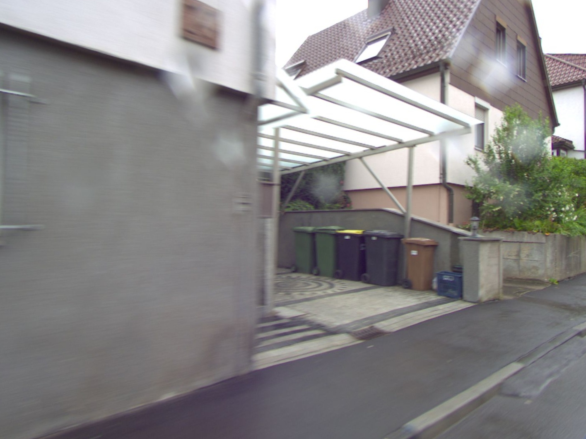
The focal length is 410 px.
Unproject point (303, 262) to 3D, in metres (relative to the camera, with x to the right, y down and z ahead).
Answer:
(0.24, 0.98, 9.70)

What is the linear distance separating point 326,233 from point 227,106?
5.99m

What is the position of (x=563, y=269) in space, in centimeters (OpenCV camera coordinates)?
(599, 107, 925)

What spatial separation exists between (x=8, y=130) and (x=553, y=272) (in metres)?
10.2

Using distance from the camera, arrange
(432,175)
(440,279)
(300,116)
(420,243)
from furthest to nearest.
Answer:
(432,175), (420,243), (440,279), (300,116)

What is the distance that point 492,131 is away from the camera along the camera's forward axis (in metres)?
12.1

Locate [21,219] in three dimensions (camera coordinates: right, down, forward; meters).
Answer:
(-1.62, 0.00, 2.42)

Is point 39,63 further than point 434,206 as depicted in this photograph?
No

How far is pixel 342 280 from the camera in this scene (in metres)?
8.35

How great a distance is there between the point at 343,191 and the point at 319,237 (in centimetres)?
351

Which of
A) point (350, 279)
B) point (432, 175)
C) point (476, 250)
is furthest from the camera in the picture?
point (432, 175)

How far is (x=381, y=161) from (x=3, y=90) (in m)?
10.6

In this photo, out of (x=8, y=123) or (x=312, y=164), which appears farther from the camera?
(x=312, y=164)

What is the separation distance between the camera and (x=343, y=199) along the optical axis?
12.5m

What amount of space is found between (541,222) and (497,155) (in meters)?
2.18

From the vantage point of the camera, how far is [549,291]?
8.10m

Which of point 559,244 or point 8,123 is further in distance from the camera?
point 559,244

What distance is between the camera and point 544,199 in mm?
10283

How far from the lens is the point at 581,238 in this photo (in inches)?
405

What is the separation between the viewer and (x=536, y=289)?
8124 millimetres

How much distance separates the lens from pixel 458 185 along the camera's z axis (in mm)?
10939

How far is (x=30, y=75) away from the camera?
247cm

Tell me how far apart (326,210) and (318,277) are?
1.79 m
